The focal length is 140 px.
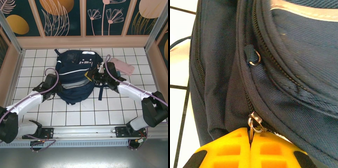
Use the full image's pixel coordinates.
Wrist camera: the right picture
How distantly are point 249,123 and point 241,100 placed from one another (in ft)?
0.052

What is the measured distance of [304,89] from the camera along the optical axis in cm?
7.6

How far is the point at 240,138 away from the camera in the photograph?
0.076 meters

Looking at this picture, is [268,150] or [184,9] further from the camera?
[184,9]

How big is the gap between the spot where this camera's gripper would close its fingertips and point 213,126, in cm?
2.7

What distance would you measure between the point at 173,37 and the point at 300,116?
170mm

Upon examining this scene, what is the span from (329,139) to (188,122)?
141mm

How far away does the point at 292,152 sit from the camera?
0.063 m

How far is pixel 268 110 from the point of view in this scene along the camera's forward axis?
78 millimetres

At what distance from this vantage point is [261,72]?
0.082 metres

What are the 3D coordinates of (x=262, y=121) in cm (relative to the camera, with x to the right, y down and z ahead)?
(0.5, 2.2, 8.2)

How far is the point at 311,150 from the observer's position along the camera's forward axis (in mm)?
70

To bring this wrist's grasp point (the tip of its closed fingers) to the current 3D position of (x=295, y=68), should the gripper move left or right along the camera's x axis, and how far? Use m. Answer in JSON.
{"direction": "right", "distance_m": 0.025}

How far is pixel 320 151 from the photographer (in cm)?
7.0

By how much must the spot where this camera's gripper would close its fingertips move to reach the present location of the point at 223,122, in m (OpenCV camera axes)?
(-0.019, -0.007, 0.003)

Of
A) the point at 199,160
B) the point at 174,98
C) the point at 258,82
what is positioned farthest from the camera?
the point at 174,98

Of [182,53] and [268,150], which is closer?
[268,150]

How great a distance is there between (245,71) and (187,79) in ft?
0.358

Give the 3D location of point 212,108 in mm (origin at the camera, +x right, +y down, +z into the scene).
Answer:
(-30, 18, 98)

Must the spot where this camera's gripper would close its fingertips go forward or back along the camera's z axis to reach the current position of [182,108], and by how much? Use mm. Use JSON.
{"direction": "forward", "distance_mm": 61}

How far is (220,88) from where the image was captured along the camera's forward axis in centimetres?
10.0

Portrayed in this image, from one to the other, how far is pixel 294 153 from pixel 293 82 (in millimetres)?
35

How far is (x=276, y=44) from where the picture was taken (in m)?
0.078

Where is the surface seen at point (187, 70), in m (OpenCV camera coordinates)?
(-0.080, -0.017, 0.163)

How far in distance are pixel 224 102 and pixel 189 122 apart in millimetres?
82

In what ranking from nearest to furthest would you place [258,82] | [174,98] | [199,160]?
1. [199,160]
2. [258,82]
3. [174,98]

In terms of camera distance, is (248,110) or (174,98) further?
(174,98)
